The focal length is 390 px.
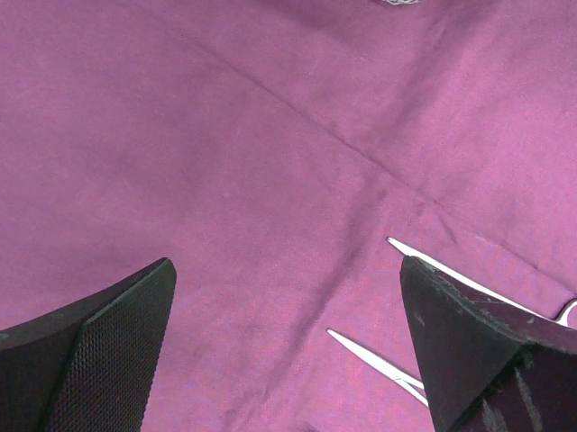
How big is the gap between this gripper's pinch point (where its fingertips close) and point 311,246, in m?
0.088

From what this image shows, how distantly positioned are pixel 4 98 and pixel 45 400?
8.02 inches

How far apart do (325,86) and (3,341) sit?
196 millimetres

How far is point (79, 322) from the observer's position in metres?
0.084

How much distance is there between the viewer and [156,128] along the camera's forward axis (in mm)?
219

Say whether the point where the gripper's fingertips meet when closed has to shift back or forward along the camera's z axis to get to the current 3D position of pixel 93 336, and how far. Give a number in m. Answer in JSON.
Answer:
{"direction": "back", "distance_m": 0.063}

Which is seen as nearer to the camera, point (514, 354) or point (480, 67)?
point (514, 354)

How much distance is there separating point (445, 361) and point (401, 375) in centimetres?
16.2

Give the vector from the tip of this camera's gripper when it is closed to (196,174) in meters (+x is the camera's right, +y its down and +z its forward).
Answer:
(-0.053, -0.043, 0.075)

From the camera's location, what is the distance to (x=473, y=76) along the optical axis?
231 mm

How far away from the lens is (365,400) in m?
0.252

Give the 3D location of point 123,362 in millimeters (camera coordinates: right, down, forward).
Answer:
(-44, 39, 102)

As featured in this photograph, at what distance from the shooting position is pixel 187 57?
0.216 metres

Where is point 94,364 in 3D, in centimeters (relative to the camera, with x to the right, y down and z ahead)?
(-4.4, 3.3, 8.7)

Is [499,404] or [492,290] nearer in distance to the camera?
[499,404]

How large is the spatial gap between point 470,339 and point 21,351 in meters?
0.093

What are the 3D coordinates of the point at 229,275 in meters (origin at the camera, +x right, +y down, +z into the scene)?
(-0.035, 0.036, 0.234)

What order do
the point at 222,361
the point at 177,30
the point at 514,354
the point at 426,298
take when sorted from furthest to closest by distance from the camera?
the point at 222,361
the point at 177,30
the point at 426,298
the point at 514,354

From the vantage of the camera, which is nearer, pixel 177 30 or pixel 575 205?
pixel 177 30

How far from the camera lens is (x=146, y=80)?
21.6 cm

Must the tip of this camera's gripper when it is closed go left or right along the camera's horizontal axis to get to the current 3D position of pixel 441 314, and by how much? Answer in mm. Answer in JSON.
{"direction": "right", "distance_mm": 43}

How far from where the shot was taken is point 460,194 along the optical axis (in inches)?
9.44

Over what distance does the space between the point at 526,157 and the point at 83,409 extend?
26.1 centimetres

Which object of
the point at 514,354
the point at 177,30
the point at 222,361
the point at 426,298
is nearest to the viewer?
the point at 514,354

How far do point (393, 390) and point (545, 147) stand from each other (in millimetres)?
182

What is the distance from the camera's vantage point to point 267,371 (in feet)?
0.798

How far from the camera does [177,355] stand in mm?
237
